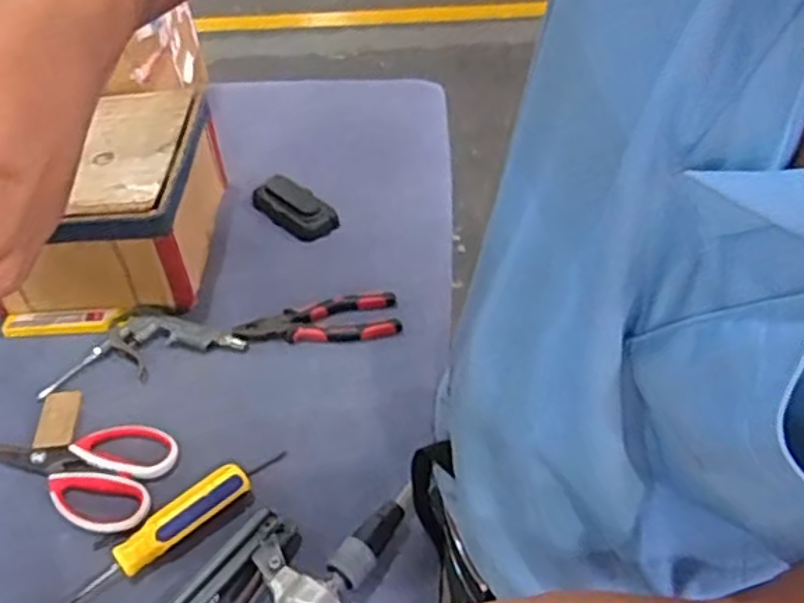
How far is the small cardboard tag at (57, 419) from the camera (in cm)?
71.1
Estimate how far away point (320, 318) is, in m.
0.76
